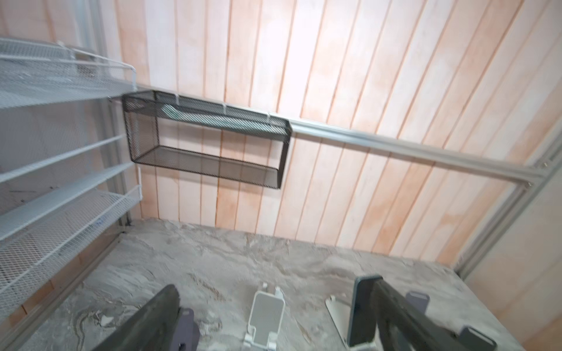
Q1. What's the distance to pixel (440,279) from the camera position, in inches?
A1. Around 26.4in.

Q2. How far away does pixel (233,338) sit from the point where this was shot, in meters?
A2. Around 0.409m.

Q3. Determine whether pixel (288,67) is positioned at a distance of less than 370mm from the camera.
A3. No.

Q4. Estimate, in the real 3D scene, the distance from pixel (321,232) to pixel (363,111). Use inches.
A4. Around 15.2in.

